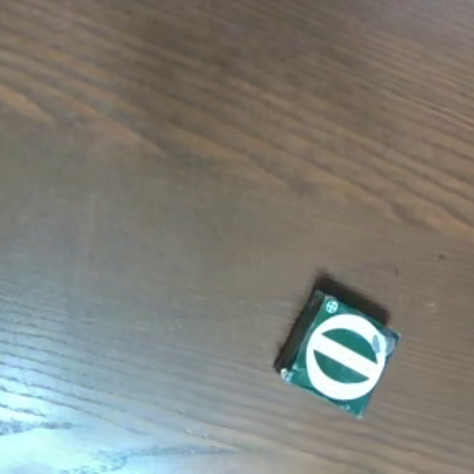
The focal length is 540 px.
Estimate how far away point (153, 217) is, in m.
0.35
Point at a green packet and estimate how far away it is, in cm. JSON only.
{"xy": [340, 345], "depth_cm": 35.4}
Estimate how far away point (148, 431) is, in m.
0.35
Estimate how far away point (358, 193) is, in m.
0.39
